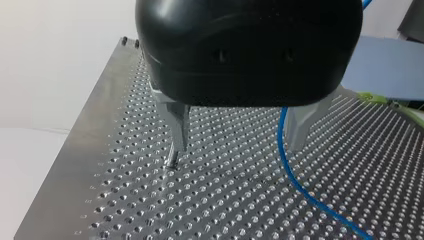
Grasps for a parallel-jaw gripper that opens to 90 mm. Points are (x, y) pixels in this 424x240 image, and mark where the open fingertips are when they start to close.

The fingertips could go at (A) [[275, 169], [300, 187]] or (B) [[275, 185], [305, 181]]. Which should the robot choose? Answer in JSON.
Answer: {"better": "B", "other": "slips"}

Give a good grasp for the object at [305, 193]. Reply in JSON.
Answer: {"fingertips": [[277, 179], [298, 178]]}

